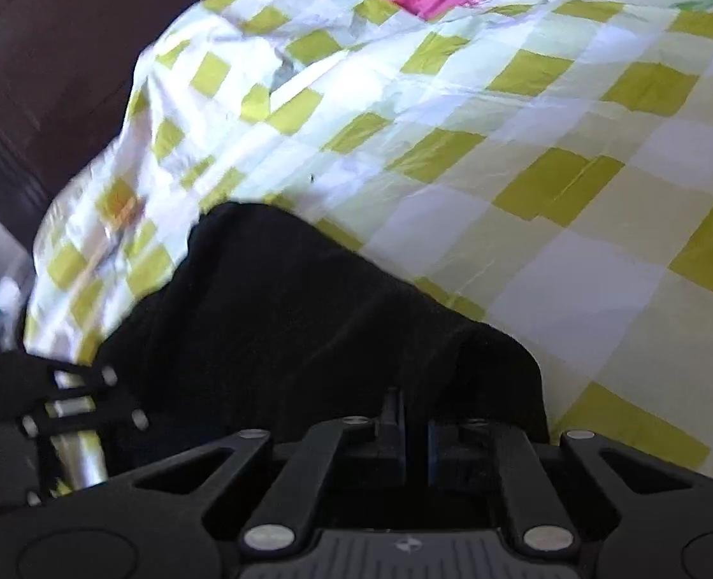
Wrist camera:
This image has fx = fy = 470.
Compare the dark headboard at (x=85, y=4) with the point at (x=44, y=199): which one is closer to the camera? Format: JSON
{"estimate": "dark headboard at (x=85, y=4)"}

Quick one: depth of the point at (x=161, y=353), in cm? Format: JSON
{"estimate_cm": 27.1}

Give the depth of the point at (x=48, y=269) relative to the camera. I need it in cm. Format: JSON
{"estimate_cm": 56.3}

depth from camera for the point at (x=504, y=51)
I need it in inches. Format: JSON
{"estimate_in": 13.9}

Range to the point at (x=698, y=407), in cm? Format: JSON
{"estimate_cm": 12.1}

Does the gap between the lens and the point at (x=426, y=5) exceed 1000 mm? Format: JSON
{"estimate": false}

